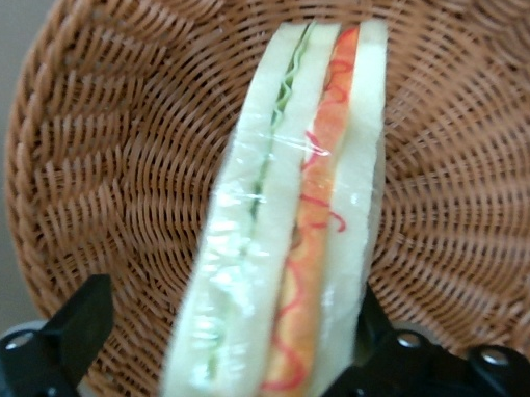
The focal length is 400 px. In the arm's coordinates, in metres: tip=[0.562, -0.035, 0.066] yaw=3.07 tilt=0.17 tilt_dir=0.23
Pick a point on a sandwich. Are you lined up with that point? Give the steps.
Sandwich: at (291, 241)
Going straight down, the gripper lands at: (231, 282)
Gap right in the picture ≈ 0.027 m
Gap up in the picture ≈ 0.037 m
Picture right, in the arm's axes = (cos(yaw), sin(yaw)) = (cos(3.07), sin(3.07)) = (-0.997, 0.072)
Picture up, in the arm's axes = (-sin(yaw), cos(yaw)) = (-0.072, -0.997)
Move = gap right · picture right + gap up · picture up = 0.027 · (-0.997, 0.072) + 0.037 · (-0.072, -0.997) = (-0.030, -0.035) m
New position = tip + move = (0.562, -0.035) + (-0.030, -0.035) = (0.532, -0.070) m
Distance to move = √((-0.030)² + (-0.035)²) = 0.046 m
Lined up (within 0.02 m)? 0.046 ≥ 0.02, so no
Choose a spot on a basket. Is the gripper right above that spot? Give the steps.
Basket: at (114, 106)
Going straight down, the gripper lands at: (231, 282)
Gap right in the picture ≈ -0.069 m
Gap up in the picture ≈ 0.066 m
Picture right, in the arm's axes = (cos(yaw), sin(yaw)) = (cos(3.07), sin(3.07)) = (-0.997, 0.072)
Picture up, in the arm's axes = (-sin(yaw), cos(yaw)) = (-0.072, -0.997)
Move = gap right · picture right + gap up · picture up = -0.069 · (-0.997, 0.072) + 0.066 · (-0.072, -0.997) = (0.064, -0.071) m
New position = tip + move = (0.562, -0.035) + (0.064, -0.071) = (0.626, -0.106) m
Distance to move = √(0.064² + (-0.071)²) = 0.096 m
Lined up (within 0.02 m)? 0.096 ≥ 0.02, so no
